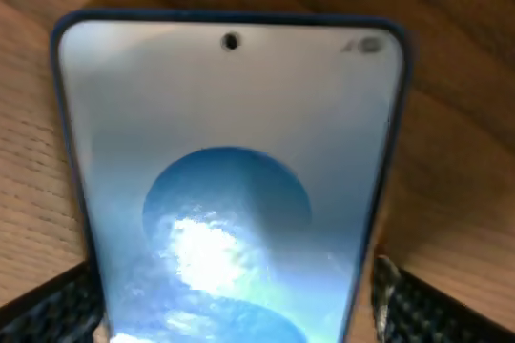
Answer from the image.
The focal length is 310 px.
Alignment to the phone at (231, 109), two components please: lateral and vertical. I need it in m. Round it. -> 0.00 m to the left, 0.05 m up
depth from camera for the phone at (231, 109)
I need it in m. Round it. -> ~0.07 m
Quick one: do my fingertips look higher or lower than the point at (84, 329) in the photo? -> higher
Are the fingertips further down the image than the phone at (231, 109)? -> yes
